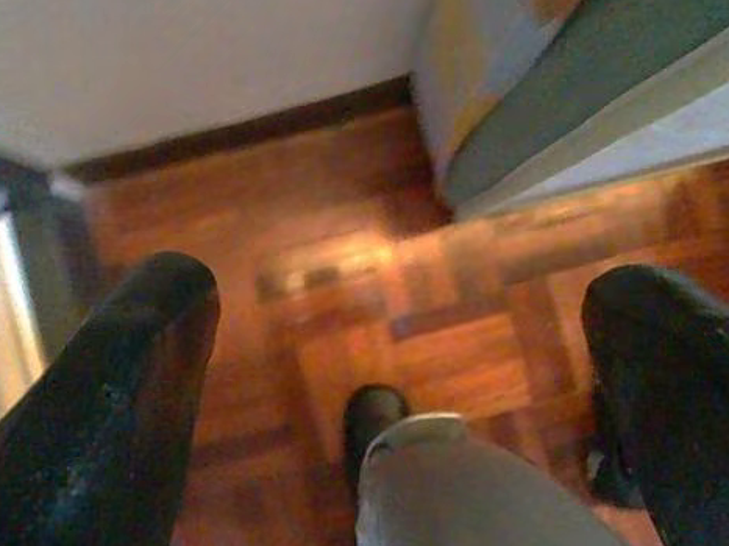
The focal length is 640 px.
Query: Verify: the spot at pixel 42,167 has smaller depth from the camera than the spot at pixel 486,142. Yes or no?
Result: no
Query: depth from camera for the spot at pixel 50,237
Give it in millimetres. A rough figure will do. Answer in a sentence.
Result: As far as I can tell, the spot at pixel 50,237 is 594 mm from the camera.
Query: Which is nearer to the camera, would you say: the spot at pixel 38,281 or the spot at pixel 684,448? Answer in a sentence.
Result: Of the spot at pixel 38,281 and the spot at pixel 684,448, the shallower in depth is the spot at pixel 684,448.
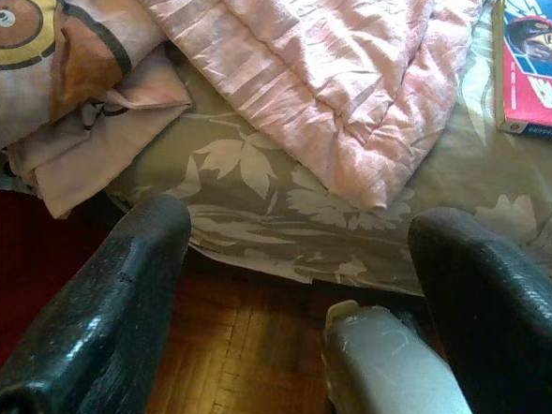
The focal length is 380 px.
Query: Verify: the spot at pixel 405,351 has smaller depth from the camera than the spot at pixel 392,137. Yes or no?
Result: yes
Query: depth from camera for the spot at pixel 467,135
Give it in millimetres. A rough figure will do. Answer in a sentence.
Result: As far as I can tell, the spot at pixel 467,135 is 299 mm from the camera.
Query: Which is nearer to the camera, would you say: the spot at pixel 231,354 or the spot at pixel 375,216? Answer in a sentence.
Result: Of the spot at pixel 231,354 and the spot at pixel 375,216, the shallower in depth is the spot at pixel 375,216.
